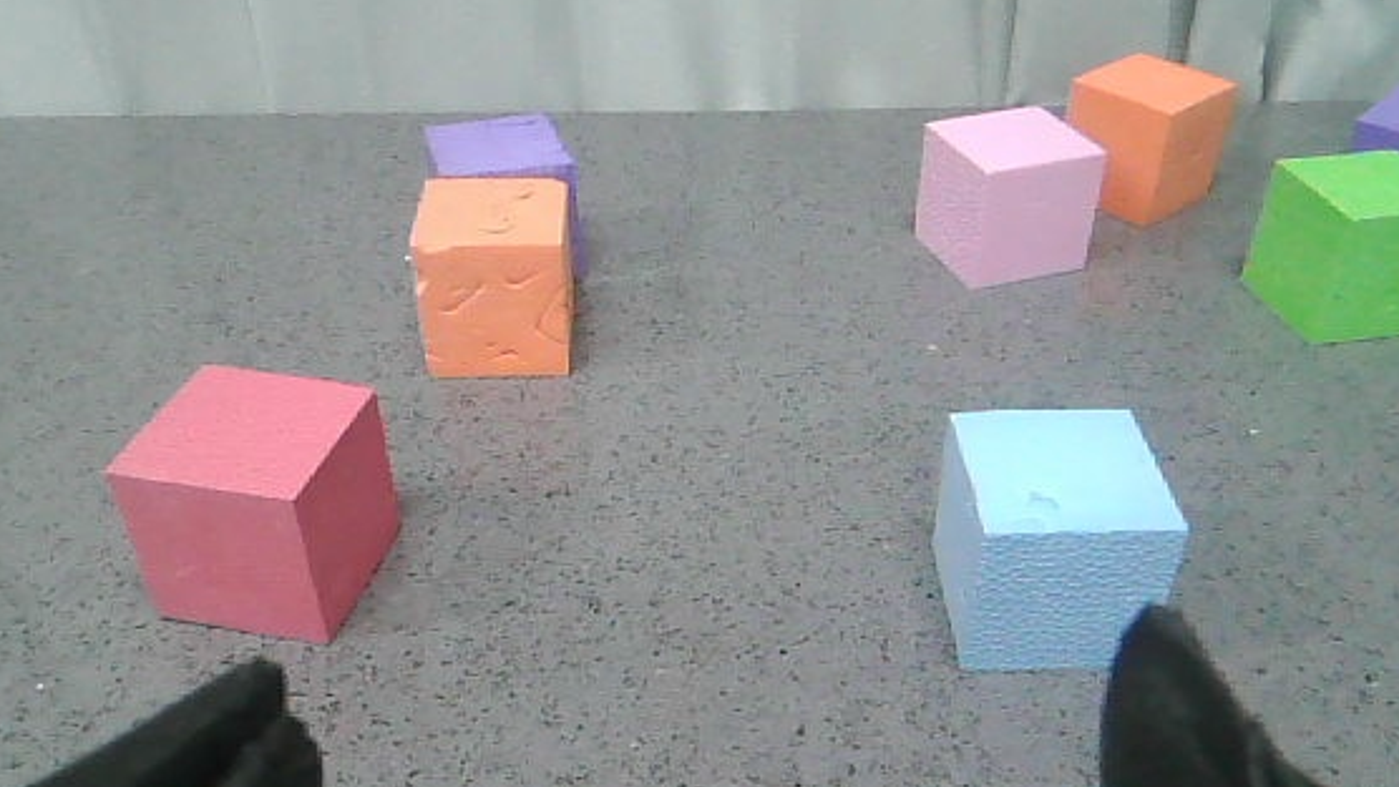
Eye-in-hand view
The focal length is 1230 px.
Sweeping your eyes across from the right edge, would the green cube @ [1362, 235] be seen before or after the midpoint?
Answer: Before
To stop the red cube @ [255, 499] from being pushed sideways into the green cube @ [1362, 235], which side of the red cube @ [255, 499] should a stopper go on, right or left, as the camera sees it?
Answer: Right
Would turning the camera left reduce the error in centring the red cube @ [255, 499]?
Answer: Yes
